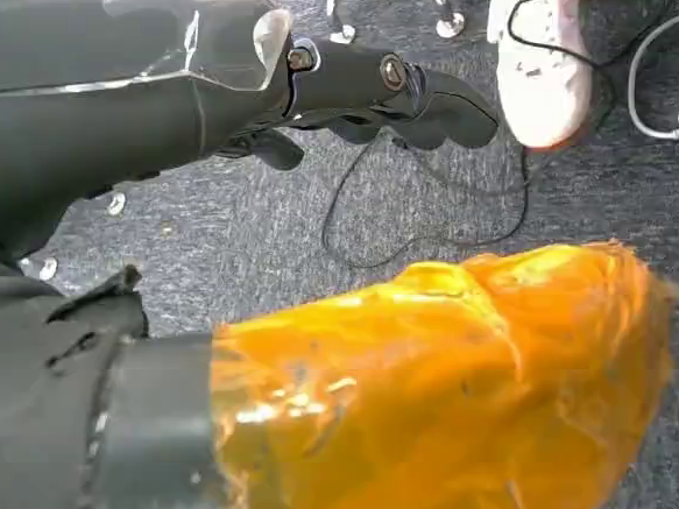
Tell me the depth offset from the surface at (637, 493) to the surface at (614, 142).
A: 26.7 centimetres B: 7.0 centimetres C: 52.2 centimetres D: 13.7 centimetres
D
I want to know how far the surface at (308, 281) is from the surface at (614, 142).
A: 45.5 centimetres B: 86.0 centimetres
A
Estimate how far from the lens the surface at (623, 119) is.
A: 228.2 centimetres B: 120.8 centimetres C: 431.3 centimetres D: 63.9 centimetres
D
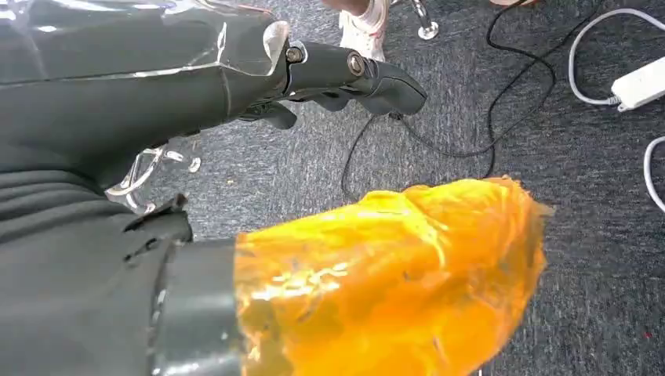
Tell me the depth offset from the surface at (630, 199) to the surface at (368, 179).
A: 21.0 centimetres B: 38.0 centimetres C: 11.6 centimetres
A
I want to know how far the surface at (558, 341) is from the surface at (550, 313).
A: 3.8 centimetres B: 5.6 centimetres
A
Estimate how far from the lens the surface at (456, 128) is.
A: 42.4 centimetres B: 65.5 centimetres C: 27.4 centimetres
B
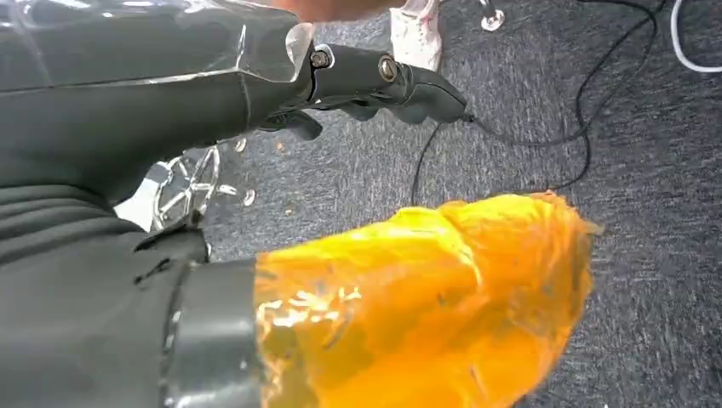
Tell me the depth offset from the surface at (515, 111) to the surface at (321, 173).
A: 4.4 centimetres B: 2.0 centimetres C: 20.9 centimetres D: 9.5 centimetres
C
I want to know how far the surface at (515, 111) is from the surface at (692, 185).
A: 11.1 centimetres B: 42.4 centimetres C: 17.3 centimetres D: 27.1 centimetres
D
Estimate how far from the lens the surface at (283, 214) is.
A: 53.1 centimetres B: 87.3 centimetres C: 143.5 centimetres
B
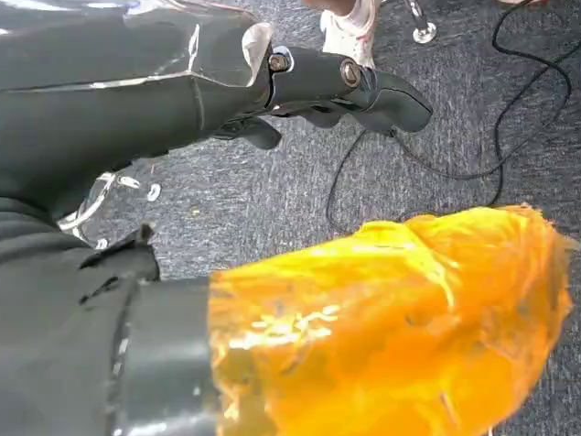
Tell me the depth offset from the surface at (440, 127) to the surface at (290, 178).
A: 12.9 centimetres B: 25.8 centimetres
A
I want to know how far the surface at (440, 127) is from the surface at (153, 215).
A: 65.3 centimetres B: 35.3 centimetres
A
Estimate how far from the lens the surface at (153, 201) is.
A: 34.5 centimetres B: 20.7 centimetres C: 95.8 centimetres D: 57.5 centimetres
C
